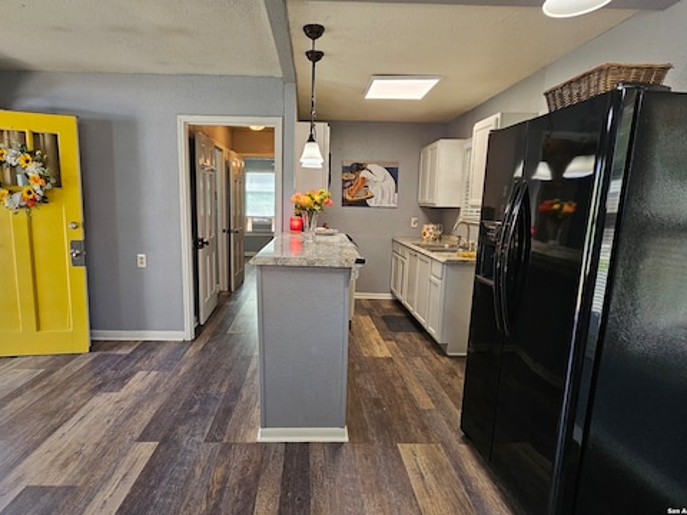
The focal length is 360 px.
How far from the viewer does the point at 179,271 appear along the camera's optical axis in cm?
334

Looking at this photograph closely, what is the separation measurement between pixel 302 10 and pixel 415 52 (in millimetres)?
959

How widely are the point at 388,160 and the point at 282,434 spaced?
3.95 metres

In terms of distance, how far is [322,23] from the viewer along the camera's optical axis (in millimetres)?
2186

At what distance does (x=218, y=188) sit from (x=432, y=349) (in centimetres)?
315

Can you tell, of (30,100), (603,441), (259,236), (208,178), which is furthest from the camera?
(259,236)

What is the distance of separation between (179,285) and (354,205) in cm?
267

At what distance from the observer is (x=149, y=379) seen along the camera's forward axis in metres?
2.69

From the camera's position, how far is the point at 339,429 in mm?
2146

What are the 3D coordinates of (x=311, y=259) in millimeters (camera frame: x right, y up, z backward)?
(-179, -11, -1912)

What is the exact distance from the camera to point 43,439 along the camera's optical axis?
1.94m

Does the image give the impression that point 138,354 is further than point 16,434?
Yes

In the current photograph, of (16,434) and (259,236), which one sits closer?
(16,434)

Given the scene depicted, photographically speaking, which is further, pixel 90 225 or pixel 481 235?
pixel 90 225

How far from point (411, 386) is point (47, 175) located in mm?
3338

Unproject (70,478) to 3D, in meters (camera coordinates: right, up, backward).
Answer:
(-1.37, -1.10, -1.70)

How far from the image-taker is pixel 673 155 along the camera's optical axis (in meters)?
1.27

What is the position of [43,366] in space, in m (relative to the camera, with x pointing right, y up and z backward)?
(-2.46, -0.90, -2.77)

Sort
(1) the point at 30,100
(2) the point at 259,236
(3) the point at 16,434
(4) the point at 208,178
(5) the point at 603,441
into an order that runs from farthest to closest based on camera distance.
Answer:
(2) the point at 259,236
(4) the point at 208,178
(1) the point at 30,100
(3) the point at 16,434
(5) the point at 603,441

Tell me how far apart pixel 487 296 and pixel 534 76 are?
214 cm

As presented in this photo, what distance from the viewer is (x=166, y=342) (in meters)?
3.37

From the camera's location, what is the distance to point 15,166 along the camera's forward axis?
2686 mm

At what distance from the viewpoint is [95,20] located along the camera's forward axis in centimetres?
210
